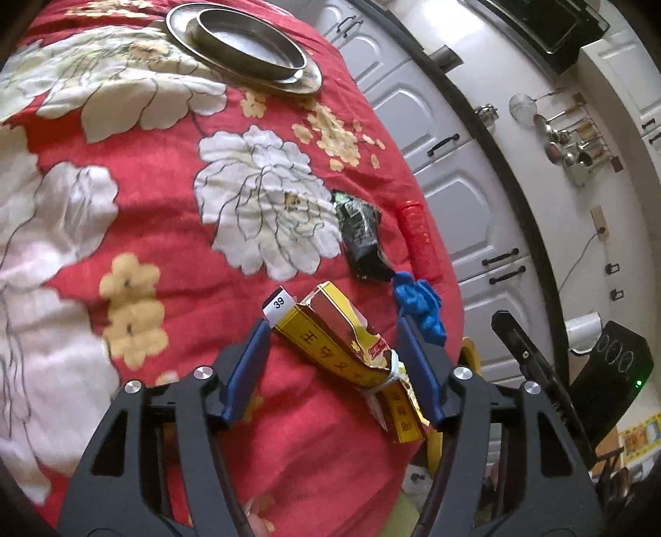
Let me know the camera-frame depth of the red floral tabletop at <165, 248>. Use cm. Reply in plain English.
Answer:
Its depth is about 9.6 centimetres.
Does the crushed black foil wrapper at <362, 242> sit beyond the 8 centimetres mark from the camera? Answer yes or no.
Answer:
Yes.
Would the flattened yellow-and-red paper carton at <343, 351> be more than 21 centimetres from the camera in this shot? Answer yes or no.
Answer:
No.
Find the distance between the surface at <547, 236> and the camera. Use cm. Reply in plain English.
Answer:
That's 91.9 centimetres.
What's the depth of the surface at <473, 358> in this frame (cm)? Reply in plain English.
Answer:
The camera is 43.9 centimetres from the surface at <473, 358>.
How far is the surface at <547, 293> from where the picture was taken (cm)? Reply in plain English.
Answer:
Depth: 55.4 centimetres.
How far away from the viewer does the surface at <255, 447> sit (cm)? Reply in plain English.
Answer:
8.9 centimetres, roughly.
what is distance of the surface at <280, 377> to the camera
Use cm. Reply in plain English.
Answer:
About 11.6 centimetres.
